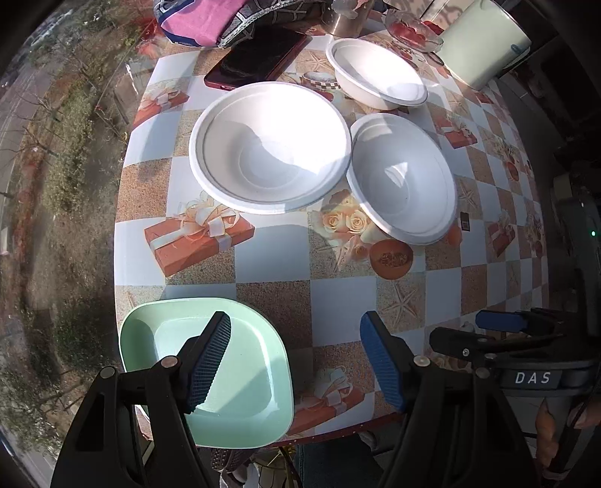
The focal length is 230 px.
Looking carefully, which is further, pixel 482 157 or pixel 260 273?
pixel 482 157

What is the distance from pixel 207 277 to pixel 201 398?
14.2cm

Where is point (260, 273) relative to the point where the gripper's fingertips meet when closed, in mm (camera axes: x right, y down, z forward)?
(-31, -19, 75)

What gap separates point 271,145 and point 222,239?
106 millimetres

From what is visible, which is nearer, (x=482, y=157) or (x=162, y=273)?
(x=162, y=273)

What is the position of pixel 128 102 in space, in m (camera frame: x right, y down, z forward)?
(-0.946, -0.870, 0.831)

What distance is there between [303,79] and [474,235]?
12.19 inches

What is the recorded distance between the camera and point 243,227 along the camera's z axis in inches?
8.08

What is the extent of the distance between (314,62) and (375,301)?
31.4cm

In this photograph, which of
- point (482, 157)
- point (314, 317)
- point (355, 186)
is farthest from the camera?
point (482, 157)

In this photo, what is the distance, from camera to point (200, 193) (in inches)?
7.85

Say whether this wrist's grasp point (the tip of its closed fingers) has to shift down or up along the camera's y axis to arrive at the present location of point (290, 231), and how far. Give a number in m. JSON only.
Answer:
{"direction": "up", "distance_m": 0.058}

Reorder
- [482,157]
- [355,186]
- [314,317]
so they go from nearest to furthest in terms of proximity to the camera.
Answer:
[355,186], [314,317], [482,157]

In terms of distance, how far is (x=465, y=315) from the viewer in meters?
0.242

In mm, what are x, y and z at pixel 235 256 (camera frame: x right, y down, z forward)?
(-53, 0, 203)

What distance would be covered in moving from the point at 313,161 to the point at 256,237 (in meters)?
0.089

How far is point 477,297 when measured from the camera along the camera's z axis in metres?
0.248

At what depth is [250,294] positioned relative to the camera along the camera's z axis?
8.02 inches

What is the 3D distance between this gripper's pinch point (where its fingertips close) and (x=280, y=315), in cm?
8.0

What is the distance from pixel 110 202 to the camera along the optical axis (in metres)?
0.807

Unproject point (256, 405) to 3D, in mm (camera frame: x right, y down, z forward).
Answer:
(-37, 143, 185)

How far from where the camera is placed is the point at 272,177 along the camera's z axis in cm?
21.2

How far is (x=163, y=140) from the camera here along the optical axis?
196mm

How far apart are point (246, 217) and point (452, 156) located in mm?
300

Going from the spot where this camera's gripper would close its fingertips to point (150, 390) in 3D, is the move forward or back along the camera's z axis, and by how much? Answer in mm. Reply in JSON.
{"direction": "back", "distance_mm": 77}

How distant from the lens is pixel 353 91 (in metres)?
0.210

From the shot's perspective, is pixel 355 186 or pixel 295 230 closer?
pixel 355 186
